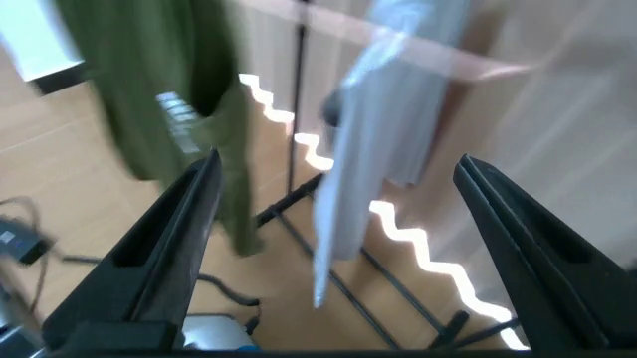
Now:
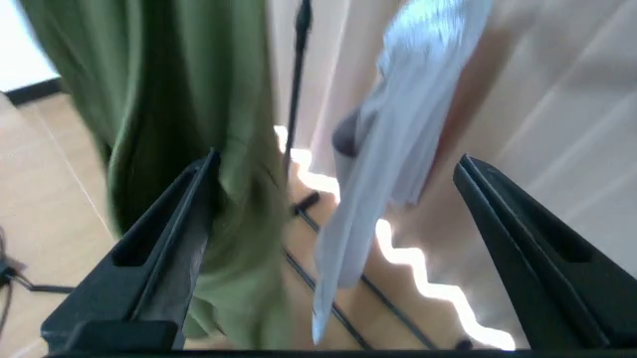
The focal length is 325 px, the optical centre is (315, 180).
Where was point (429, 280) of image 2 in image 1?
[431, 258]
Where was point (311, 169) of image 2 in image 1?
[317, 151]
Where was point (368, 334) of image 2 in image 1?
[370, 305]
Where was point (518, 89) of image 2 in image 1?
[506, 70]
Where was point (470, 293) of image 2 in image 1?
[469, 267]
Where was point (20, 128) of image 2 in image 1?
[46, 115]
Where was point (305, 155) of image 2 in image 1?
[312, 139]
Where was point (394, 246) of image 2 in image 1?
[398, 226]
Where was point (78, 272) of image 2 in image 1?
[102, 247]
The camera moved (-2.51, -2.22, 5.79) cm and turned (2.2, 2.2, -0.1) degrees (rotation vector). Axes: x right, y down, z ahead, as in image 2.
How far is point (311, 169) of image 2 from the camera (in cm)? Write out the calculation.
Same point in image 1: (317, 151)
Lens distortion: small
With the camera's turn undone = (317, 151) rotated by (-2.2, -2.2, 0.1) degrees = (305, 164)
Disparity in x = 305 - 311 = -6 px, too small to triangulate
Depth by eye: about 126.6 cm
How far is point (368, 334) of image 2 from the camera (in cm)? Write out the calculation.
Same point in image 1: (370, 305)
Lens distortion: small
With the camera's turn undone = (370, 305) rotated by (-2.2, -2.2, 0.1) degrees = (358, 319)
Disparity in y = 319 - 334 = -15 px
Pixels from centre = 319 - 180 = 139 px
Depth = (focal length * move down - pixels from centre * move ahead) / disparity = (325 * (-2.22) - 139 * 5.79) / (-15) = (-721.5 - 804.81) / (-15) = -1526.31 / (-15) = 101.8 cm
